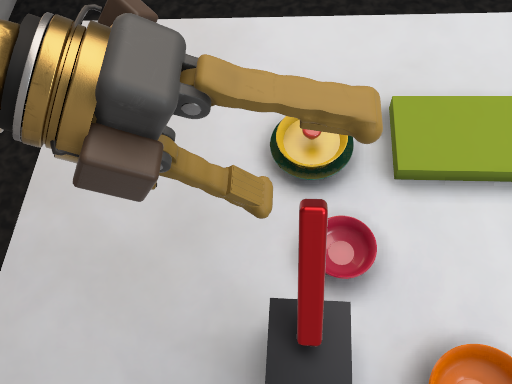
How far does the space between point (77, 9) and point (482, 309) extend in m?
2.137

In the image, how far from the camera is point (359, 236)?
2.297 feet

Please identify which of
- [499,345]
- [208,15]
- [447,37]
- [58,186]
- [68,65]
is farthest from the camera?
[208,15]

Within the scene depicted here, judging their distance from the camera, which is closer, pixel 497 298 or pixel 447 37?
pixel 497 298

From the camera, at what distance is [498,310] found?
2.125 feet

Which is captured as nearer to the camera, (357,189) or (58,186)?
(357,189)

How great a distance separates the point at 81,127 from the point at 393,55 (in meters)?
0.796

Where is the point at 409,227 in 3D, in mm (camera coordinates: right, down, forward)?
(246, 57, 715)

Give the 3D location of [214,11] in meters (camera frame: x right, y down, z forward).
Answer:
(-0.188, -0.816, 2.022)

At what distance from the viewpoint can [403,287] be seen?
674 millimetres

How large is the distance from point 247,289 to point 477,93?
54.7 centimetres

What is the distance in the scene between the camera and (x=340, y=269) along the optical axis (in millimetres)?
684

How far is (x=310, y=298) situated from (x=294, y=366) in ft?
0.296

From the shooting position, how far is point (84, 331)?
0.688 m

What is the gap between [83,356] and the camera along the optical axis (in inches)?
26.44

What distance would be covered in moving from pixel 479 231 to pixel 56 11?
2.125 metres

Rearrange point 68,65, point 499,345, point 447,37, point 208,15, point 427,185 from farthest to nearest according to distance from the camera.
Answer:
point 208,15, point 447,37, point 427,185, point 499,345, point 68,65

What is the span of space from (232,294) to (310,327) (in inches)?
10.29

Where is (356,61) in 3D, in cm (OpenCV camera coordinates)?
(19.7, -25.5, 87.5)

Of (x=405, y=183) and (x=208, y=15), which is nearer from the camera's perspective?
(x=405, y=183)

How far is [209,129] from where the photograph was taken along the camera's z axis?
83.5 cm

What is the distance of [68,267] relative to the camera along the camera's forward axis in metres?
0.737

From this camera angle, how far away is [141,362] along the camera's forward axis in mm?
660
